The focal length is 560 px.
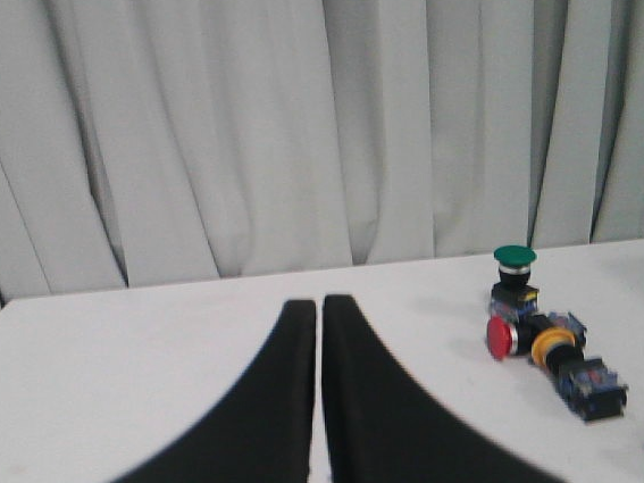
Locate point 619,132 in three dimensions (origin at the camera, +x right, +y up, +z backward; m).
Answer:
(0.333, 0.122, -0.618)

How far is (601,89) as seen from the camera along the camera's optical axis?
1.932 ft

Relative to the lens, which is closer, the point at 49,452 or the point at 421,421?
the point at 421,421

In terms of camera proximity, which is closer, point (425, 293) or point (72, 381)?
point (72, 381)

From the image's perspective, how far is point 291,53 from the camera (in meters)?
0.572

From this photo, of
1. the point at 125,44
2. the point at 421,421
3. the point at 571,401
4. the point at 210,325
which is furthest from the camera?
the point at 210,325

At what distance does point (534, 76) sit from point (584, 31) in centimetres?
6.4

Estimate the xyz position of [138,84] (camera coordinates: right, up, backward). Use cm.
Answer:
(-19.0, 16.2, -57.2)

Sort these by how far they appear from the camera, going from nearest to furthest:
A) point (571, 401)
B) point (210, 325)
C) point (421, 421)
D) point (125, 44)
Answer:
point (421, 421) → point (571, 401) → point (125, 44) → point (210, 325)

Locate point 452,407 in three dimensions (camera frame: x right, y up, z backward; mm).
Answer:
(109, -138, -475)

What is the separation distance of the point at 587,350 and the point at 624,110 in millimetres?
269

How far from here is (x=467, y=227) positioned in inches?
26.27

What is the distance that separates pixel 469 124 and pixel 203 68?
0.968 ft

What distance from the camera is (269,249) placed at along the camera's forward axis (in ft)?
2.191

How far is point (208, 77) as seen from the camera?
1.921 ft

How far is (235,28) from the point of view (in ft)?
1.839

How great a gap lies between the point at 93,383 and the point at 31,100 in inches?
11.54

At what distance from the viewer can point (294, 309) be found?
0.116 metres

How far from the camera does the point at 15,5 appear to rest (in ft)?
1.763

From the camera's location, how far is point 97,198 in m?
0.637

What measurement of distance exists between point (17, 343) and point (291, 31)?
0.451 metres

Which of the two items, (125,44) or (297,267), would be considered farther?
(297,267)

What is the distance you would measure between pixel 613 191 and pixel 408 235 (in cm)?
24.2
